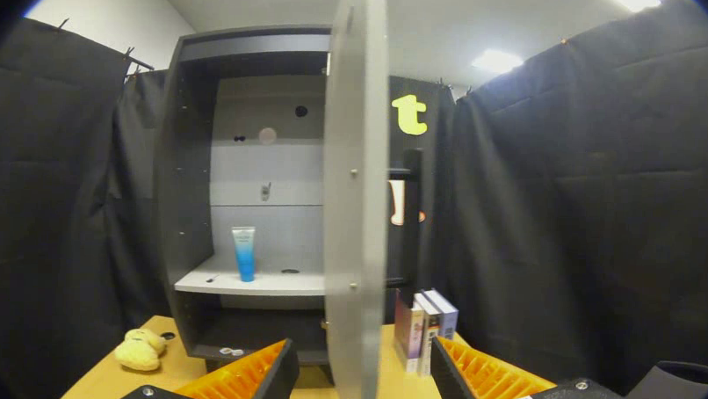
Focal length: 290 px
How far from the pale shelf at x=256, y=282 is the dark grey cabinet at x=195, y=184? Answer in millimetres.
316 mm
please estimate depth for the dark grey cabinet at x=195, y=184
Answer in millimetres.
632 mm
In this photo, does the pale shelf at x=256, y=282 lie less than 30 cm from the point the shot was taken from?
Nope
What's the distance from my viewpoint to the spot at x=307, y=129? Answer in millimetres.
774 mm
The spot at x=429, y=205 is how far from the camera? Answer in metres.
1.426 m
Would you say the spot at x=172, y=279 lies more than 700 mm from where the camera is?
Nope
